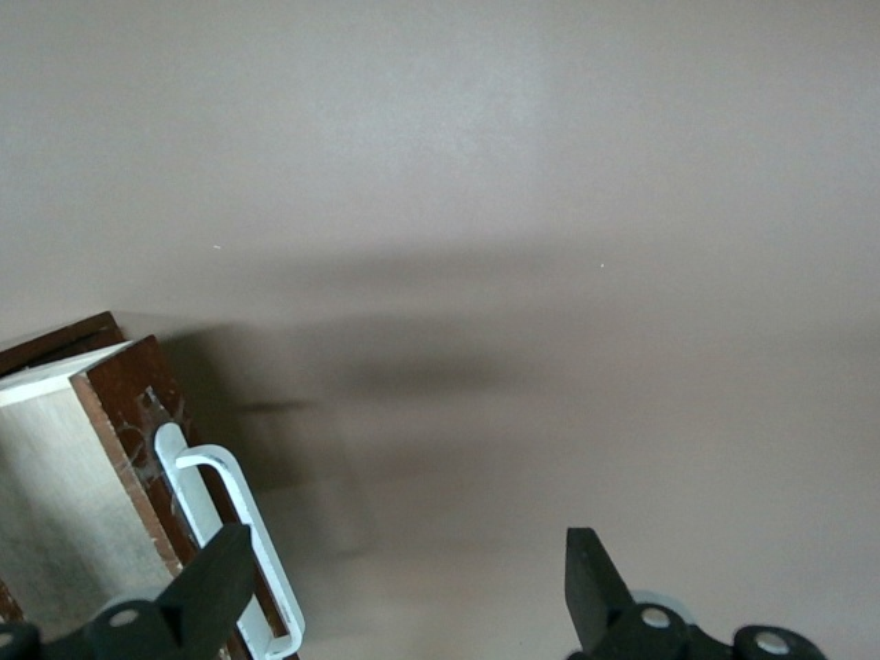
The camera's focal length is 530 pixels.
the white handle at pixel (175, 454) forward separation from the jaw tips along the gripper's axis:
17.5 cm
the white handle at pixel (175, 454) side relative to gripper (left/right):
left
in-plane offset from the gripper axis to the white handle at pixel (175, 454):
left by 16.1 cm, then down by 5.2 cm
